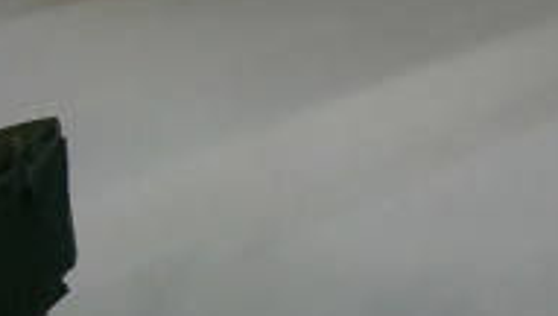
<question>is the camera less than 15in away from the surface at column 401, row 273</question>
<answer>yes</answer>
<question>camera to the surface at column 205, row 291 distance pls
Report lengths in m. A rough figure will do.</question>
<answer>Roughly 0.18m.</answer>
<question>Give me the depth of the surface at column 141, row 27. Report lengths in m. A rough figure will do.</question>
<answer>Maybe 0.25m.</answer>
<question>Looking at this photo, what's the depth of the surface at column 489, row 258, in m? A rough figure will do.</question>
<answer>I'd say 0.18m.</answer>
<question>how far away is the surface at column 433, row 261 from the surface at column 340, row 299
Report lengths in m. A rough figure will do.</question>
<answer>About 0.03m.</answer>
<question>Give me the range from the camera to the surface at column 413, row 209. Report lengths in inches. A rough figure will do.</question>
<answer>The camera is 8in from the surface at column 413, row 209.</answer>
